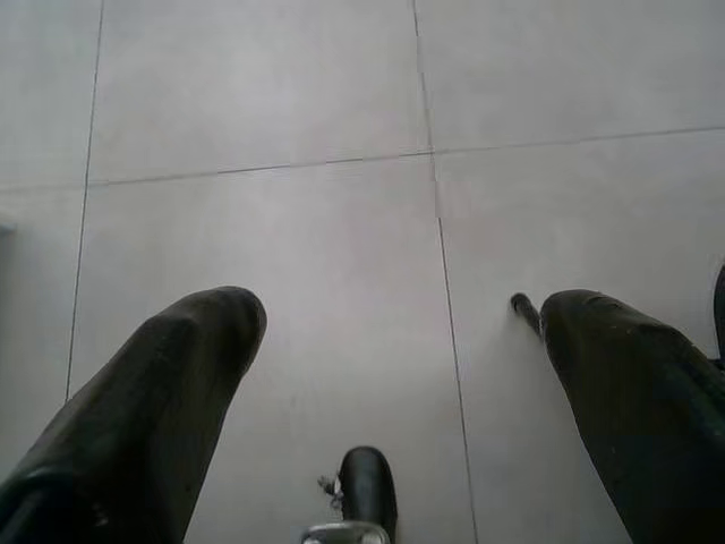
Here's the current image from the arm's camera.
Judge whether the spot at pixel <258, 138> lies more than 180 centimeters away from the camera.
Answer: no
